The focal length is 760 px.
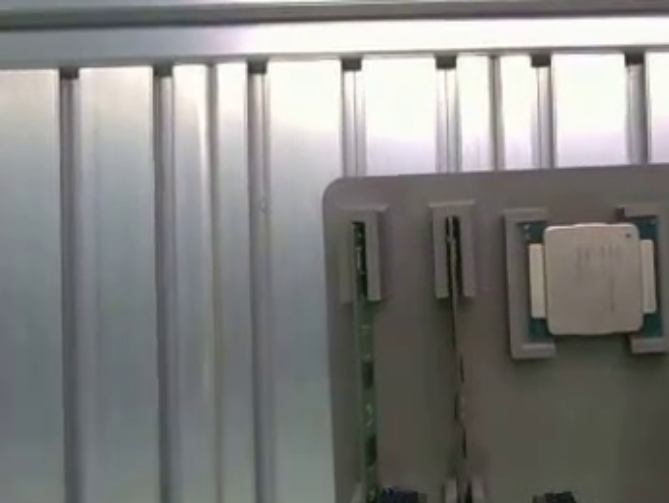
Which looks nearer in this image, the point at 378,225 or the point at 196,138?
the point at 378,225

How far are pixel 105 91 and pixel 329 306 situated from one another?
13.2 cm

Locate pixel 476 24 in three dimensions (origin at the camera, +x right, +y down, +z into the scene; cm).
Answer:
(6.0, -9.6, 31.5)

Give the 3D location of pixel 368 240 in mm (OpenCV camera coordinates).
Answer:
(13, -4, 290)

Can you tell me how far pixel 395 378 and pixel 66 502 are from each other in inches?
5.79

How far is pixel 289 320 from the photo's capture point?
12.66 inches

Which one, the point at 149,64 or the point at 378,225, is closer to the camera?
the point at 378,225

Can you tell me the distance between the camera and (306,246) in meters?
0.321

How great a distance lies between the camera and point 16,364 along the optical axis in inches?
13.31

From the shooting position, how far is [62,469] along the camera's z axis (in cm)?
33.6

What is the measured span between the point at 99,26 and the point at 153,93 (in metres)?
0.038

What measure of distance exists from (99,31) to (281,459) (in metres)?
0.195

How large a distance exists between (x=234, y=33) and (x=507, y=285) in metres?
0.156

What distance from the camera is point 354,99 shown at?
1.061 feet

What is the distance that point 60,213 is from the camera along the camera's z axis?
0.337m

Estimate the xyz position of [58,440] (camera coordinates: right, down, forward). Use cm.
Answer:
(-11.3, 7.8, 33.6)

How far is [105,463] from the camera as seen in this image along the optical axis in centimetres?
33.3

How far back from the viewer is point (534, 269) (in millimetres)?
290

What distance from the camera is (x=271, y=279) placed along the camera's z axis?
323 millimetres

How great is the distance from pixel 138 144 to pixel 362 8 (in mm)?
110
